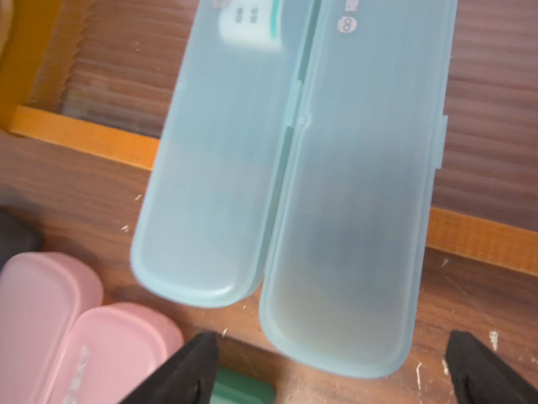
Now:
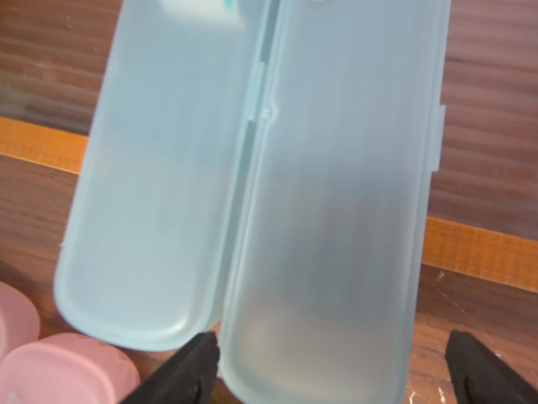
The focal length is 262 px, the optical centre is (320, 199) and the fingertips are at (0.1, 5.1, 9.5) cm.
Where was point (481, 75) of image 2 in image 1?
[481, 92]
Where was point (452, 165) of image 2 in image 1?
[456, 166]
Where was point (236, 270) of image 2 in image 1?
[275, 246]
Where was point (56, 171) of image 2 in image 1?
[122, 167]
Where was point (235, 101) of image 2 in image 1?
[276, 111]
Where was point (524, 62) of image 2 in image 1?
[519, 81]
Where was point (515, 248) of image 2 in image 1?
[507, 235]
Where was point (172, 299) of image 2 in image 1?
[223, 267]
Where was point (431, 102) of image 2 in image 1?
[435, 114]
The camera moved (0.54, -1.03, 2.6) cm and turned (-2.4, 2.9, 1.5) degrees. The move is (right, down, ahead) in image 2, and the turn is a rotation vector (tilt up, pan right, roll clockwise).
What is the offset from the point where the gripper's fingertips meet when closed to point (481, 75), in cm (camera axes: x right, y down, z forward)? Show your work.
In image 1: (481, 92)
Lens distortion: small
With the camera's turn undone = (481, 92) rotated by (2.4, -2.9, -1.5) degrees = (463, 78)
Disparity in x = 463 - 481 = -18 px
Pixels from centre = 463 - 320 = 143 px
Depth = (focal length · move right - pixels from centre · move ahead) / disparity = (262 · 0.54 - 143 · 2.6) / (-18) = (141.48 - 371.8) / (-18) = -230.32 / (-18) = 12.8 cm
Right of the camera ≈ 7.9 cm
Down from the camera ≈ -5.7 cm
Offset = (right, down, depth) - fingertips = (7.9, -5.7, 12.8) - (0.1, 5.1, 9.5) = (7.8, -10.8, 3.3) cm
Between the fingers? no
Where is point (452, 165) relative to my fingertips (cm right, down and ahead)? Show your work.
In image 1: (456, 166)
Lens distortion: small
With the camera's turn undone = (456, 166) rotated by (2.4, -2.9, -1.5) degrees = (439, 152)
Disparity in x = 439 - 452 = -13 px
Pixels from centre = 439 - 320 = 119 px
Depth = (focal length · move right - pixels from centre · move ahead) / disparity = (262 · 0.54 - 119 · 2.6) / (-13) = (141.48 - 309.4) / (-13) = -167.92 / (-13) = 12.9 cm
Right of the camera = (x - centre x) · depth / focal length = (452 - 320) · 12.9 / 262 = 6.5 cm
Down from the camera = (y - centre y) · depth / focal length = (165 - 199) · 12.9 / 262 = -1.7 cm
Offset = (right, down, depth) - fingertips = (6.5, -1.7, 12.9) - (0.1, 5.1, 9.5) = (6.4, -6.8, 3.4) cm
Between the fingers? no
